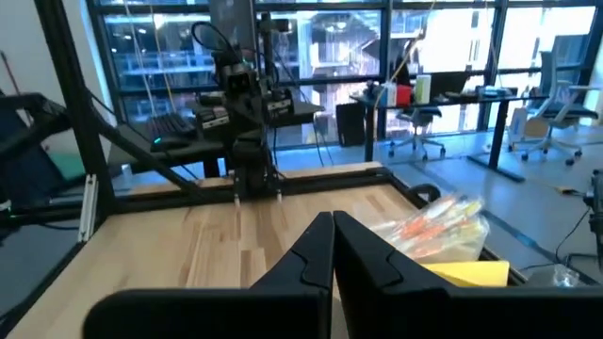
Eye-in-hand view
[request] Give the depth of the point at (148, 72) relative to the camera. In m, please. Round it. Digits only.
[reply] 3.5
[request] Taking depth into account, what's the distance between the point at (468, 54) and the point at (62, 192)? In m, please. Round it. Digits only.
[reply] 5.1
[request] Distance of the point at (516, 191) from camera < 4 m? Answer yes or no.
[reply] yes
